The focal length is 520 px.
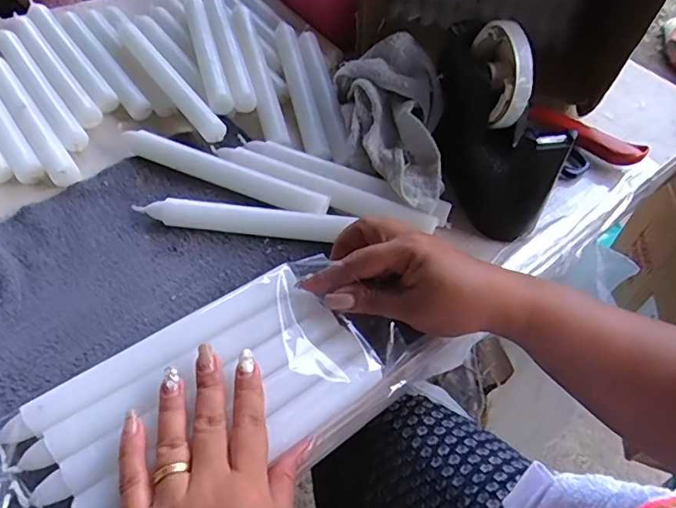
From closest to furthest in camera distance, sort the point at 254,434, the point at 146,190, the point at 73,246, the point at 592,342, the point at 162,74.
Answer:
the point at 254,434 → the point at 592,342 → the point at 73,246 → the point at 146,190 → the point at 162,74

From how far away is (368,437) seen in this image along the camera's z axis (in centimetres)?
50.1

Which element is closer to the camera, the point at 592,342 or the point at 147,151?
the point at 592,342

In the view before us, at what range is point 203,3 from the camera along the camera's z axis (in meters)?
0.58

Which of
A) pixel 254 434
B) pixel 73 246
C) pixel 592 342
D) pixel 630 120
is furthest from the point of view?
pixel 630 120

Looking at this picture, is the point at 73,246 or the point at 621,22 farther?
the point at 621,22

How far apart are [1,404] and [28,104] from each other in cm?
29.4

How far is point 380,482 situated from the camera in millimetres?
485

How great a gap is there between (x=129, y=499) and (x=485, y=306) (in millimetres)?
227

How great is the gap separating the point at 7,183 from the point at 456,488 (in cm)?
46.5

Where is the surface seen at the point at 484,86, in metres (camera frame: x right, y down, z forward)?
(0.124, -0.142, 0.435)

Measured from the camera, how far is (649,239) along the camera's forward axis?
0.72 m

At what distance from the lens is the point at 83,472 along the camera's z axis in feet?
0.94

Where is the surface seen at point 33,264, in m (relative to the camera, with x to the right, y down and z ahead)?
(-0.225, 0.008, 0.388)

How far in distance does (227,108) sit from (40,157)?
164 millimetres

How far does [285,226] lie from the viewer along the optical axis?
1.374 feet

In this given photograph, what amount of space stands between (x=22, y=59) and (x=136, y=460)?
44.5 cm

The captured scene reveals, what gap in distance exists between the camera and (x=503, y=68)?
1.394ft

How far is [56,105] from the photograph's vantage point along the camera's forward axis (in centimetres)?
48.6

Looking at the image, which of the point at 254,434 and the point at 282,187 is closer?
the point at 254,434

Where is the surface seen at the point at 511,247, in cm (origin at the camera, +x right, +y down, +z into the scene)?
(14.9, -0.6, 44.2)

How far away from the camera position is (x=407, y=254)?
0.33 metres

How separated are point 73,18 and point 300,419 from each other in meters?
0.52
